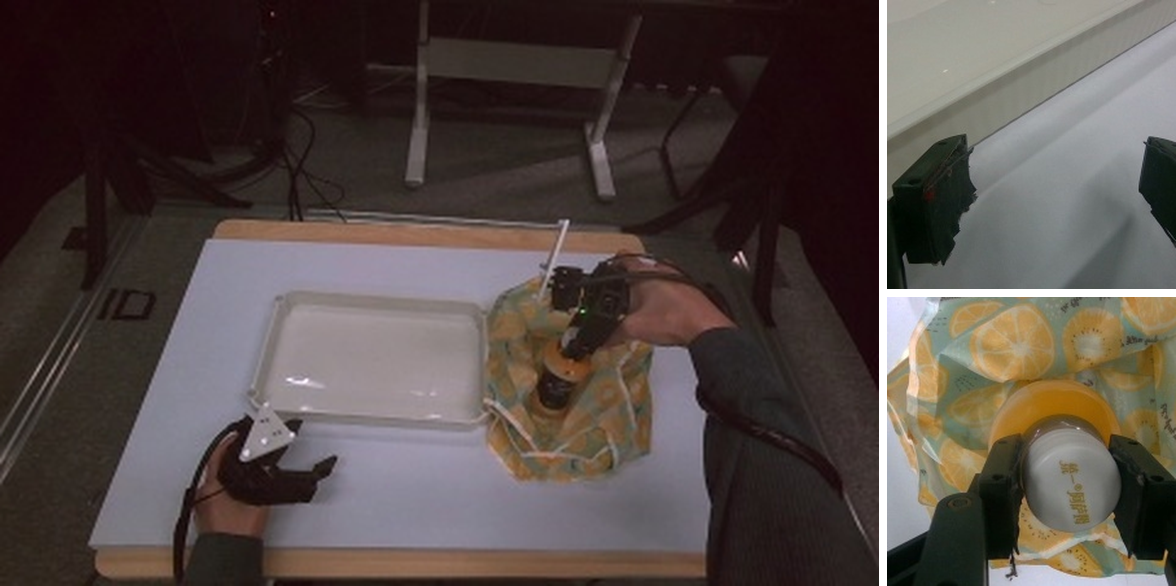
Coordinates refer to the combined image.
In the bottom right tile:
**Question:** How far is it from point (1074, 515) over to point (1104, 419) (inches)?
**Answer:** 2.2 in

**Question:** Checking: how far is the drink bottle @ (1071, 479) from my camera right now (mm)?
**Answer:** 86 mm

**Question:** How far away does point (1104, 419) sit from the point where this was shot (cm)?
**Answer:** 12.9 cm

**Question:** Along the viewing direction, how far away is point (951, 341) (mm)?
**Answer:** 152 mm

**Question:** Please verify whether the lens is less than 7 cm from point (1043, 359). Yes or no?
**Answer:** no

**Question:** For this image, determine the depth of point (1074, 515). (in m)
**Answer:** 0.088 m

